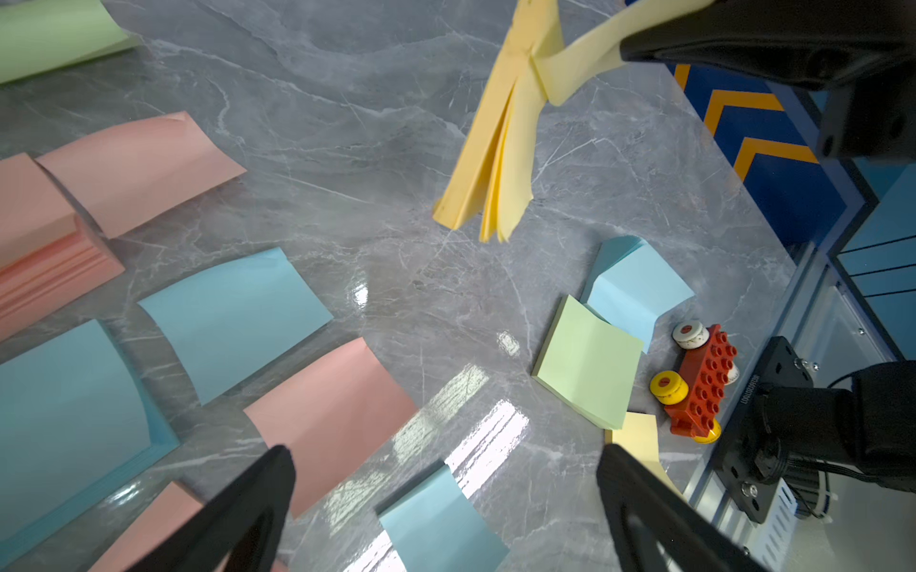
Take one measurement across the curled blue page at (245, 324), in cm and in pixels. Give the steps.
Actual size ~ 6.2 cm
Edges: (210, 268), (269, 362)
Size in the image = sqrt((269 - 210)**2 + (362 - 268)**2) = 111 px
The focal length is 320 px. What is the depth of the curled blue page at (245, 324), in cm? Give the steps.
Distance from the camera = focal length * actual size / size in the image = 320 * 6.2 / 111 = 17.9 cm
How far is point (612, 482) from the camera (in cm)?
9.1
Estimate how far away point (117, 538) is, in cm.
15.5
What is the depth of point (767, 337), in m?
0.392
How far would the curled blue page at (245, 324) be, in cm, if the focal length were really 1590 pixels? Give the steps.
Distance from the camera = focal length * actual size / size in the image = 1590 * 6.2 / 111 = 88.8 cm
